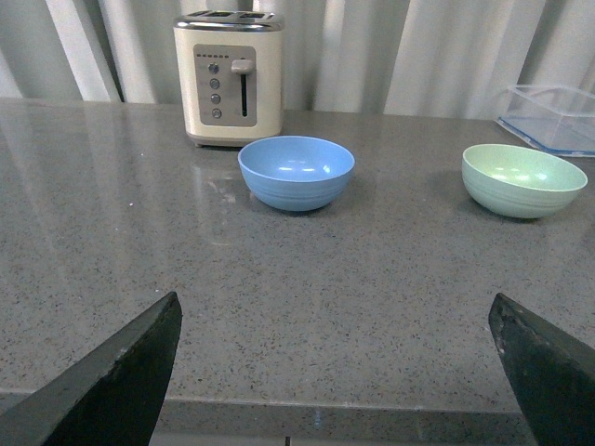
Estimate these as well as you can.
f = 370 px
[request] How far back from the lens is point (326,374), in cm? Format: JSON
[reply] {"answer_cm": 25.0}
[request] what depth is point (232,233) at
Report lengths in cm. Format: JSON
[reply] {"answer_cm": 39.2}
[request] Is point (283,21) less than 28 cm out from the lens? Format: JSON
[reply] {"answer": false}
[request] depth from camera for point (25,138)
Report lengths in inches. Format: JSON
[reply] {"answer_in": 24.2}
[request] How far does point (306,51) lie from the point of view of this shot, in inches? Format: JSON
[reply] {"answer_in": 29.8}
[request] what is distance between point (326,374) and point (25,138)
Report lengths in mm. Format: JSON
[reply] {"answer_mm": 648}
